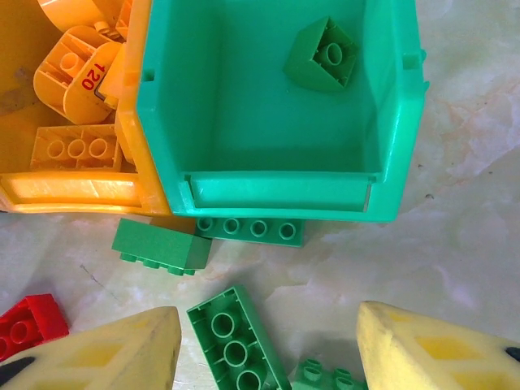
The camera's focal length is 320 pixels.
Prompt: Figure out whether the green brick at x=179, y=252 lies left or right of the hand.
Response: Left

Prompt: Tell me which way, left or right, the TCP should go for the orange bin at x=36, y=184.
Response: Left

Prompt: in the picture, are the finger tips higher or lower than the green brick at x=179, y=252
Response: Lower

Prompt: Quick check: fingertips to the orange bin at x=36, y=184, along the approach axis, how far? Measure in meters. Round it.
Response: 0.10 meters

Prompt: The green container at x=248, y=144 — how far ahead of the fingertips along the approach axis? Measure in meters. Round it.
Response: 0.14 meters

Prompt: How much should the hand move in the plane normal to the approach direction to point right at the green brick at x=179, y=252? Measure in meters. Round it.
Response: Left by 0.05 meters, then down by 0.03 meters

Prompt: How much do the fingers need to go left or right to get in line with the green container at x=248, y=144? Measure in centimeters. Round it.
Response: Left by 1 centimeter

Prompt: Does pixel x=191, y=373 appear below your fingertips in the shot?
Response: Yes

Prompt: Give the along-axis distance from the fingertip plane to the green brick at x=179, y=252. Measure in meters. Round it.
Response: 0.08 meters

